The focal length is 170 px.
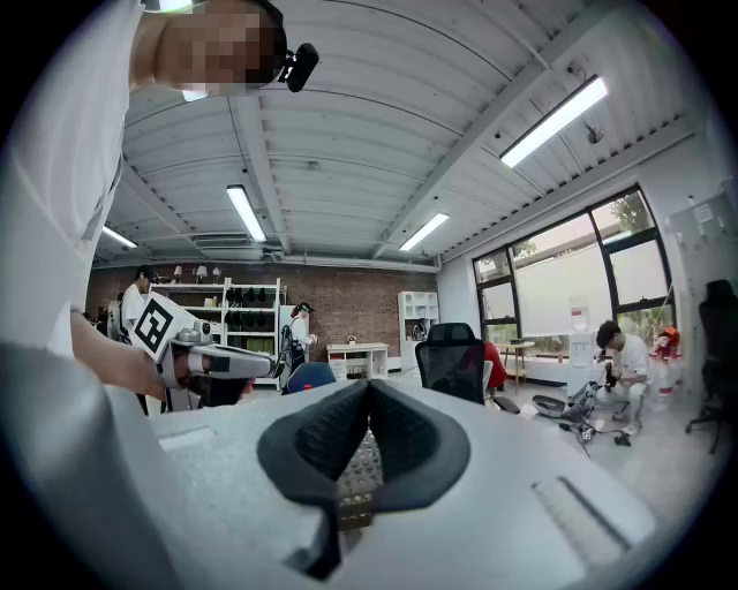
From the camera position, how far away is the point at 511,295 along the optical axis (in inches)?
114.31

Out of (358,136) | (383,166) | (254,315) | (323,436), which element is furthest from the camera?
(254,315)

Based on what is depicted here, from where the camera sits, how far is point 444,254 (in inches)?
171.38

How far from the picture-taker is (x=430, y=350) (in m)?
1.232

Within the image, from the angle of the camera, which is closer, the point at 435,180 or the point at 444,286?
the point at 435,180

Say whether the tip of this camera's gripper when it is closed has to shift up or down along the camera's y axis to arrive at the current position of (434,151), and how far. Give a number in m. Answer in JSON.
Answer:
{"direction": "up", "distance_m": 1.587}

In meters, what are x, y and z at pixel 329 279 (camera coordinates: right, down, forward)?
(-0.941, -0.320, 3.887)

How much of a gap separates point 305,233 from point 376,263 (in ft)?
5.462

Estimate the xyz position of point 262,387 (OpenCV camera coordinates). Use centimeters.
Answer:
(-198.4, 173.6, 265.2)

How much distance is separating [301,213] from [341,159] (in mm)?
1245

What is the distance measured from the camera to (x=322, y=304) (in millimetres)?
3754

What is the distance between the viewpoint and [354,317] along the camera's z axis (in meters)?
3.935

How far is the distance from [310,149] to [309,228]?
1.681m

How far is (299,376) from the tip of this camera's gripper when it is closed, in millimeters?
1612

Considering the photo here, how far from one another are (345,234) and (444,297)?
119.46 inches

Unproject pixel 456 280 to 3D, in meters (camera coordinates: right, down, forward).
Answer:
(2.145, -0.322, 4.078)

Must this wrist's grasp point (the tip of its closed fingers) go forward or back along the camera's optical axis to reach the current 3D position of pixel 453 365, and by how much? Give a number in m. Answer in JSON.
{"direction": "forward", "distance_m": 1.028}

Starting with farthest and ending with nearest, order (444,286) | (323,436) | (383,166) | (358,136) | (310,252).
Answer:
(444,286)
(310,252)
(383,166)
(358,136)
(323,436)

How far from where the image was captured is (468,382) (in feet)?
3.468

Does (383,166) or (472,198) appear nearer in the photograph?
(383,166)

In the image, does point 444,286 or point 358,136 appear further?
point 444,286

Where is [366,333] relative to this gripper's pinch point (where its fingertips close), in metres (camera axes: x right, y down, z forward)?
(-0.093, 0.883, 3.855)

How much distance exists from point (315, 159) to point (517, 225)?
3.295 metres

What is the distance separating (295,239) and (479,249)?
3.957 m

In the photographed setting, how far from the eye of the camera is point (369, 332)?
398.8 cm

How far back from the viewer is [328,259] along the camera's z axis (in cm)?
354.3

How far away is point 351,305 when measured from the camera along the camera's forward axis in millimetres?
3950
